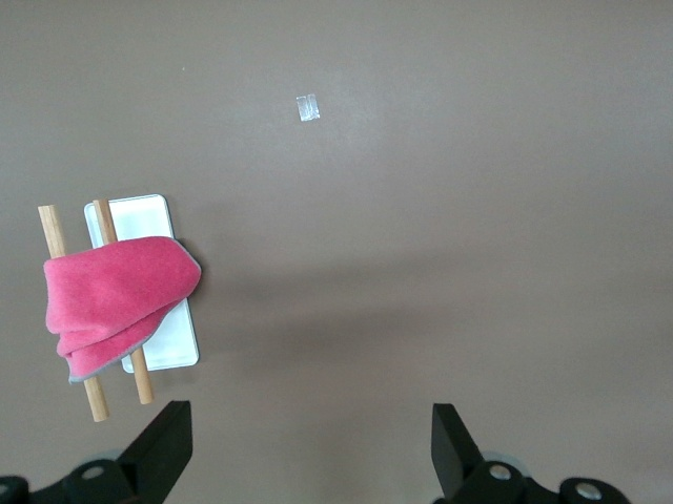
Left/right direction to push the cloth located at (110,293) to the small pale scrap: right.
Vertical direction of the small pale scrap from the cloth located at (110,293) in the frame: up
